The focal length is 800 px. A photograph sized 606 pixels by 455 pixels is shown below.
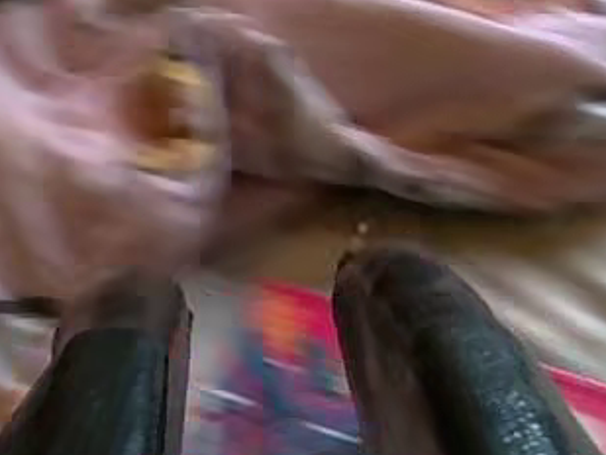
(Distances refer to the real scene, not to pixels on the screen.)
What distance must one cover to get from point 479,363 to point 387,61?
38.8 centimetres

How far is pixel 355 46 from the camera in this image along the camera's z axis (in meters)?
0.440

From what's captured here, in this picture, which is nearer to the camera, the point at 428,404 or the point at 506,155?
the point at 428,404

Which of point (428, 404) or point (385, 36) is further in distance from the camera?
point (385, 36)

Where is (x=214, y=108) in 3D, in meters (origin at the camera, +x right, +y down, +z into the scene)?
(-0.046, -0.060, 0.410)

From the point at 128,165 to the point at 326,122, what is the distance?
0.108 metres

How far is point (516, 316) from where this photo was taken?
0.412 meters

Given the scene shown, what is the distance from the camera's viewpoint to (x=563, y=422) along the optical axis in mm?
63

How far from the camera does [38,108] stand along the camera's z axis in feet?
1.323

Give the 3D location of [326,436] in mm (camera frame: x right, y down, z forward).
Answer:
(11, 98, 361)

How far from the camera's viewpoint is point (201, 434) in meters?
0.363

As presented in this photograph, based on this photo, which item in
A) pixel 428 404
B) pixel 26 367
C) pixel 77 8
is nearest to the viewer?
pixel 428 404

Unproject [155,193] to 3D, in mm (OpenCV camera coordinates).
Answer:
(-71, -16, 377)

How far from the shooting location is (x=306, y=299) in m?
0.415

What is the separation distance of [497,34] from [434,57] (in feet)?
0.115

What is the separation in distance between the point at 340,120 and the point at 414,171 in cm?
4.8

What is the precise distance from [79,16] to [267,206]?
159 millimetres

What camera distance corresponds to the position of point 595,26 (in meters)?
0.493

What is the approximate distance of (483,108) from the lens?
0.439 m

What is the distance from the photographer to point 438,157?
0.439m

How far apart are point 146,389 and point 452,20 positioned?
15.85 inches

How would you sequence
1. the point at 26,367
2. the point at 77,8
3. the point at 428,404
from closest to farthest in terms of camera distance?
the point at 428,404
the point at 26,367
the point at 77,8
